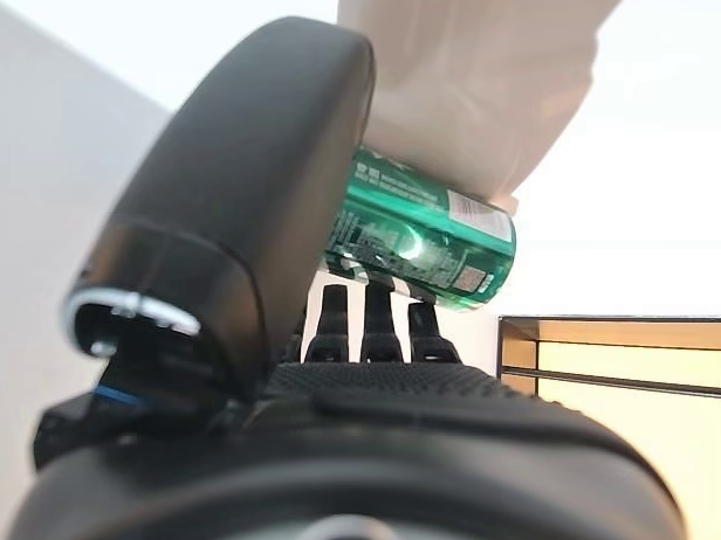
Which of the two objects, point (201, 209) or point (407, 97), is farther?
point (407, 97)

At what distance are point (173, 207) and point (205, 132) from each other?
16mm

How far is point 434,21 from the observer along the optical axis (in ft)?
0.389

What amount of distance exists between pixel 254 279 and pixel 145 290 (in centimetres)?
1.4

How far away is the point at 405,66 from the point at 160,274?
0.128 metres

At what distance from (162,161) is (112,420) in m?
0.039

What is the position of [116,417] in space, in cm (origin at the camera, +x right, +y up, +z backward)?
(-3.6, -2.2, -4.9)

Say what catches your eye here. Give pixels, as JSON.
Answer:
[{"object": "can", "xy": [423, 242]}]

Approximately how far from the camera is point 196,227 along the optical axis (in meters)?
0.048

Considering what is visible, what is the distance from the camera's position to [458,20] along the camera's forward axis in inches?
4.61

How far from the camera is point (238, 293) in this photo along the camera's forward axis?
0.048m

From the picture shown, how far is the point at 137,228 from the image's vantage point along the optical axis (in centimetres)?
4.7

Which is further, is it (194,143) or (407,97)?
(407,97)

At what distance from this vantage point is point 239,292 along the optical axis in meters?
0.048

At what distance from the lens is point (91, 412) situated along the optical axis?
0.163 feet

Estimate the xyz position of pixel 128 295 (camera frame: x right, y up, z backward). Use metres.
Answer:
(-0.029, -0.003, -0.042)

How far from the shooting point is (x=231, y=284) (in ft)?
0.154
